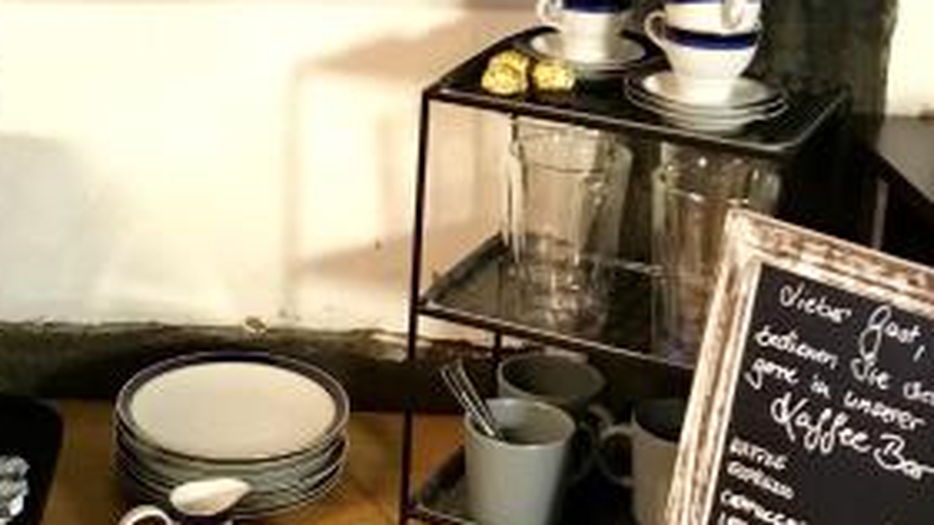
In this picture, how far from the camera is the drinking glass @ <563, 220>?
The distance between the camera and the drinking glass @ <563, 220> comes out to 2.08 meters.
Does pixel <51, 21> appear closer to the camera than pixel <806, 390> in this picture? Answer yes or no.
No.
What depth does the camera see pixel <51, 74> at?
The camera is separated from pixel <51, 74> by 2.24 meters.
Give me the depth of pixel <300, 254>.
The scene depth at pixel <300, 254> is 2.28 meters.
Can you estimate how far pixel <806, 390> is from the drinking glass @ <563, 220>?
The distance separating the drinking glass @ <563, 220> and pixel <806, 390> is roughly 0.29 meters.
